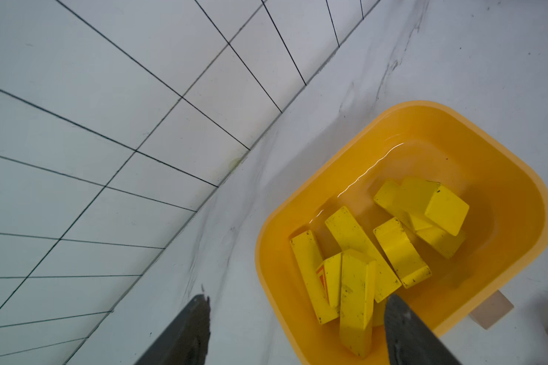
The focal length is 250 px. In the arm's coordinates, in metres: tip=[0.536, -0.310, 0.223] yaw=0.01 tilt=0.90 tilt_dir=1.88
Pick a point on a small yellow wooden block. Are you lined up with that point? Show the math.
Small yellow wooden block: at (358, 264)
Spot straight below the gripper: (350, 284)
Gap right in the image ≈ 0.009 m
Gap up in the image ≈ 0.017 m
Image right, in the arm's axes = (cos(yaw), sin(yaw)) = (cos(0.01), sin(0.01)) = (1.000, 0.010)
Image up, in the arm's axes = (-sin(yaw), cos(yaw)) = (-0.010, 1.000)
Move = gap right × image right + gap up × image up = 0.009 × (1.000, 0.010) + 0.017 × (-0.010, 1.000) = (0.009, 0.017) m
Target = tip + move = (0.536, -0.310) + (0.009, 0.017) = (0.545, -0.293) m
Length of the move = √(0.009² + 0.017²) = 0.019 m
Lined up (within 0.02 m)? 0.019 < 0.02, so yes
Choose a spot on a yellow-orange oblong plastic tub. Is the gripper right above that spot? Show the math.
Yellow-orange oblong plastic tub: at (422, 140)
Spot straight below the gripper: (350, 284)
Gap right in the image ≈ 0.090 m
Gap up in the image ≈ 0.144 m
Image right, in the arm's axes = (cos(yaw), sin(yaw)) = (cos(0.01), sin(0.01)) = (1.000, 0.010)
Image up, in the arm's axes = (-sin(yaw), cos(yaw)) = (-0.010, 1.000)
Move = gap right × image right + gap up × image up = 0.090 × (1.000, 0.010) + 0.144 × (-0.010, 1.000) = (0.089, 0.145) m
Target = tip + move = (0.536, -0.310) + (0.089, 0.145) = (0.625, -0.165) m
Length of the move = √(0.089² + 0.145²) = 0.170 m
Lined up (within 0.02 m)? 0.170 ≥ 0.02, so no
